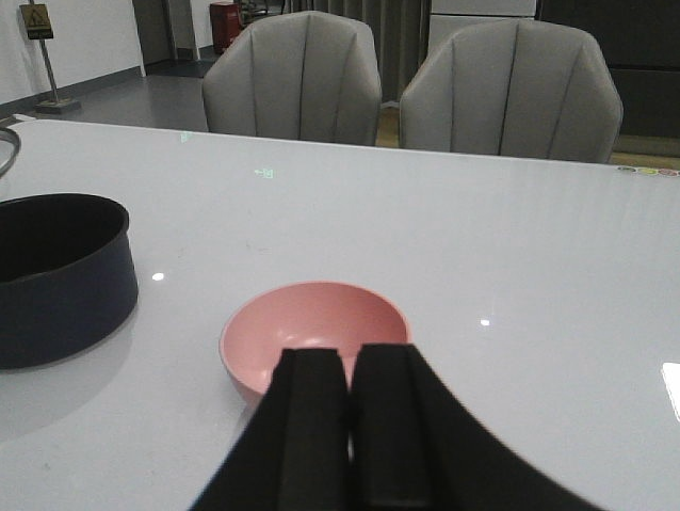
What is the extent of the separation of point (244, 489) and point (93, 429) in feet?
1.16

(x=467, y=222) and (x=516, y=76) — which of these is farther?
(x=516, y=76)

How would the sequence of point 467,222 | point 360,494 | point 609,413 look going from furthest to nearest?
point 467,222, point 609,413, point 360,494

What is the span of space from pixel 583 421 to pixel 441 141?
95.2 cm

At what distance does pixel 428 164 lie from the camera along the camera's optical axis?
0.84 m

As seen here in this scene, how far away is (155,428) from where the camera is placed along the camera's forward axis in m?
0.38

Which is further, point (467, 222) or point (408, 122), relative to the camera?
point (408, 122)

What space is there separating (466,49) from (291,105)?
1.544ft

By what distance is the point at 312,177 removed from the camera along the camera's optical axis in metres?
0.79

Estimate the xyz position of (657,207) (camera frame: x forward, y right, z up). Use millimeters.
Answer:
(687, 410, 62)

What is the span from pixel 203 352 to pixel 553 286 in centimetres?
34.5

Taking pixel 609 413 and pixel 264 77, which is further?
pixel 264 77

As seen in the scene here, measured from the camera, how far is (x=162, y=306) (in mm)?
501

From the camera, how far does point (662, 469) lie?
0.35 meters

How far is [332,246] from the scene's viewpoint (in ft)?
1.98

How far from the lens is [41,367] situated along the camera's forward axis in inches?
16.90

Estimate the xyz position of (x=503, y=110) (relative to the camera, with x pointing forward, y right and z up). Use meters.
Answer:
(1.242, 0.387, 0.343)

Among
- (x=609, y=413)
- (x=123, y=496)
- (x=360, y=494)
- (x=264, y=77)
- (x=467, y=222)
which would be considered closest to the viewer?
(x=360, y=494)

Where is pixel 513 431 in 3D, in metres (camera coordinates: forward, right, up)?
(0.373, 0.121, -0.123)

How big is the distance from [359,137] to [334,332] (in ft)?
3.05

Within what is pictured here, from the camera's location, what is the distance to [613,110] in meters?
1.07

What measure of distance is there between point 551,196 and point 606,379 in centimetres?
35.8

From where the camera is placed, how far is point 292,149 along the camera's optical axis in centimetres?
90.3
